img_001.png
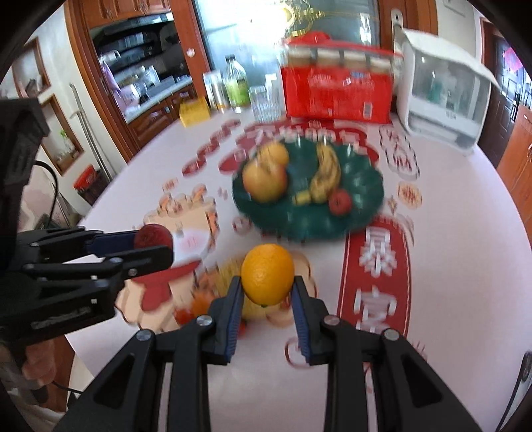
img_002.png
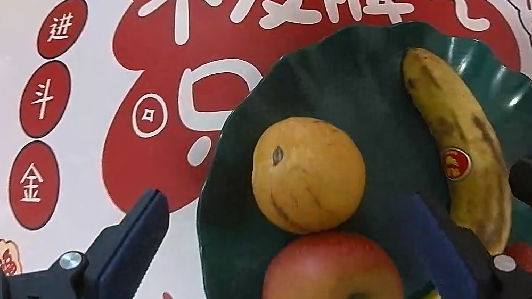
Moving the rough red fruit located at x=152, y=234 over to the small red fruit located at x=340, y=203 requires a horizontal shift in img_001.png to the right.
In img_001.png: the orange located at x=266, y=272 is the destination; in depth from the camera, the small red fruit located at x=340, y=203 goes closer
